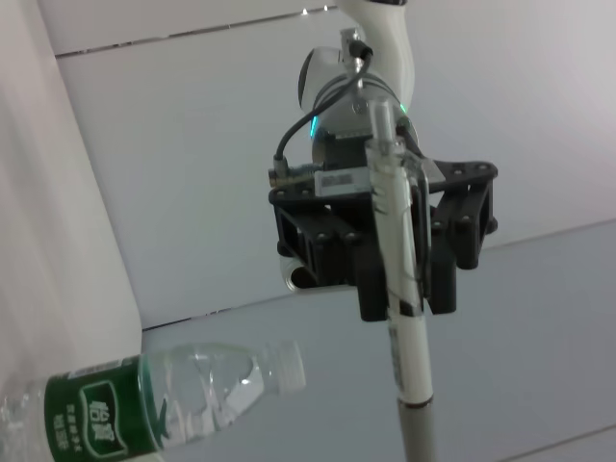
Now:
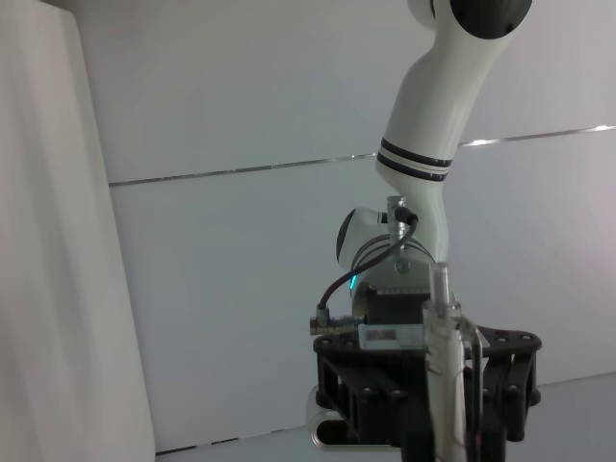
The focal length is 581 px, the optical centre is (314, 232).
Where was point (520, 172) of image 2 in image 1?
[495, 18]
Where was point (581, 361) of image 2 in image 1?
[556, 213]
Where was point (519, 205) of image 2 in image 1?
[494, 55]
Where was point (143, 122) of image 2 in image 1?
out of view
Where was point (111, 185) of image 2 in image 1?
[58, 57]
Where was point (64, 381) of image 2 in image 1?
[26, 250]
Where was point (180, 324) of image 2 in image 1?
[152, 202]
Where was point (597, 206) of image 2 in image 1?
[575, 51]
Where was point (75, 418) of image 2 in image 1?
[44, 286]
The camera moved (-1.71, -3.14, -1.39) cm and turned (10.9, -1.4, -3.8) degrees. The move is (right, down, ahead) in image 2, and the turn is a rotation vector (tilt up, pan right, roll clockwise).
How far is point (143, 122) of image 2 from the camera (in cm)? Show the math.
Same point in image 1: out of view, so can't triangulate
Depth by eye ≈ 74.3 cm
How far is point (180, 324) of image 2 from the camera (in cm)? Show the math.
Same point in image 1: (152, 202)
Lens distortion: small
Without the rotation = (152, 202) rotated by (-10.9, 1.4, 3.8) degrees = (165, 303)
Parallax in y = 303 − 324 = -21 px
Pixels from centre = 303 − 232 = 71 px
Depth = (focal length × move down − pixels from centre × move ahead) ÷ parallax = (581 × (-3.14) − 71 × (-1.39)) ÷ (-21) = (-1824.34 − (-98.69)) ÷ (-21) = -1725.65 ÷ (-21) = 82.2 cm
